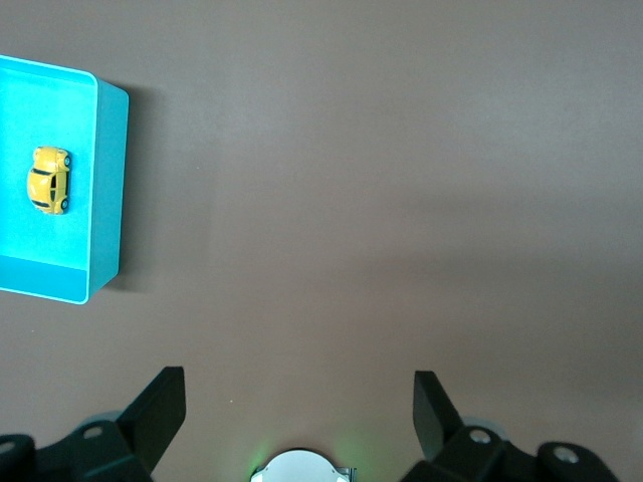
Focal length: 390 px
**Question:** At what distance from the camera does the bin near <105, 180> appear?
A. 56.0 centimeters B. 31.2 centimeters C. 17.4 centimeters D. 9.7 centimeters
**Answer:** A

**Question:** At what distance from the camera does the car near <49, 180> appear?
A. 58.6 centimeters B. 112.8 centimeters C. 15.8 centimeters D. 30.4 centimeters
**Answer:** A

**Question:** In the real world, how long is the car near <49, 180>?
A. 5.1 centimeters B. 10.2 centimeters C. 2.5 centimeters D. 20.7 centimeters
**Answer:** B

